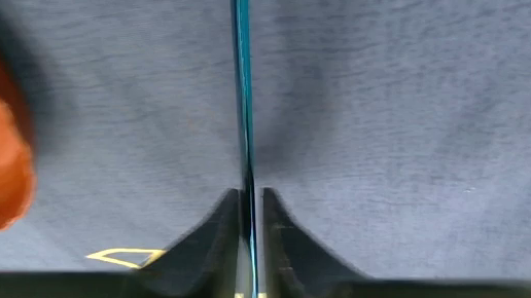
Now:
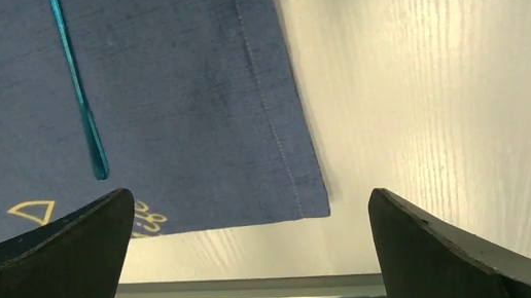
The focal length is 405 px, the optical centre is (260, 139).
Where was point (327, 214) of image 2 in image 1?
hidden
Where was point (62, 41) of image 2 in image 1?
out of view
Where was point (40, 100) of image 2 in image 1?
out of view
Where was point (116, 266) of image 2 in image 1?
on the gripper
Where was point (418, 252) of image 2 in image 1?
on the gripper
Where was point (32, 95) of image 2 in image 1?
out of view
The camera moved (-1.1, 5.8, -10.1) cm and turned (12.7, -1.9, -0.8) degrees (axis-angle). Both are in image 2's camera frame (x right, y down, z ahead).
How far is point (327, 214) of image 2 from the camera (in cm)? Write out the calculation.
Match in image 1: hidden, so can't triangulate
Estimated depth ≈ 29.2 cm
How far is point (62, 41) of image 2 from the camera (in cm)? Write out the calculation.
Match in image 1: out of view, so can't triangulate
Estimated depth ≈ 23.3 cm
